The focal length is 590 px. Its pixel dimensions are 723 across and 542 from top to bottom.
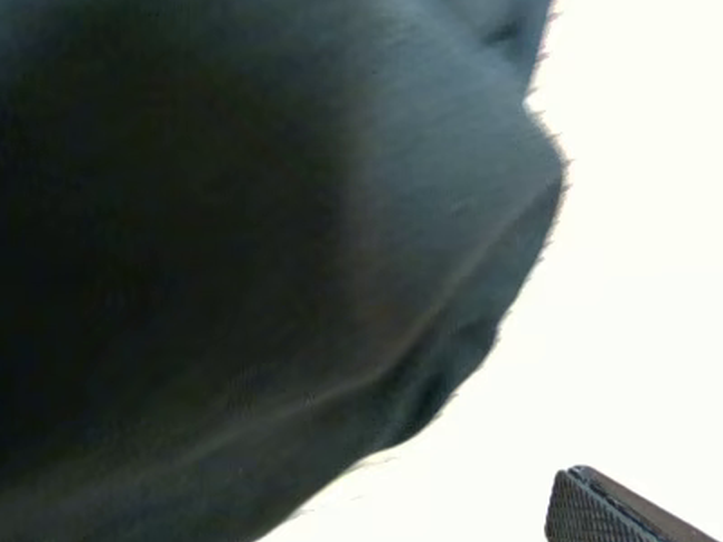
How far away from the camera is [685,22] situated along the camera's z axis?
0.214 m

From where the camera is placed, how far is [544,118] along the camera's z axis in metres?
0.206

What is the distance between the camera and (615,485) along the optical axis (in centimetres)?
8.5

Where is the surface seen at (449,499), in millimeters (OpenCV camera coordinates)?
(27, 71, 184)

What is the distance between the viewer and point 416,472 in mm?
185

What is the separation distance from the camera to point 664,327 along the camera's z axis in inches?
7.70

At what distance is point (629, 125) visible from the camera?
0.207m

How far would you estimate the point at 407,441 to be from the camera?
0.186 metres

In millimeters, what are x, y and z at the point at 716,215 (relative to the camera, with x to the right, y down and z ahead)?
(116, -18, 203)

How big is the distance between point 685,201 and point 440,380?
101 mm

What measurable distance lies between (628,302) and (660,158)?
5.1 centimetres

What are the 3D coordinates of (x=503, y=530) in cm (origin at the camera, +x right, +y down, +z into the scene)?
(4.3, 8.0, 18.3)

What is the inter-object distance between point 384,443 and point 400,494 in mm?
17

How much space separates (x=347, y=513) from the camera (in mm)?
182

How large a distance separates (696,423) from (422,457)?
0.086 meters

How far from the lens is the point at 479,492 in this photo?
0.185 m

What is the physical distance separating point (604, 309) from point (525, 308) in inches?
1.00

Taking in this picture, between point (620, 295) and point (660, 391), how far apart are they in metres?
0.032
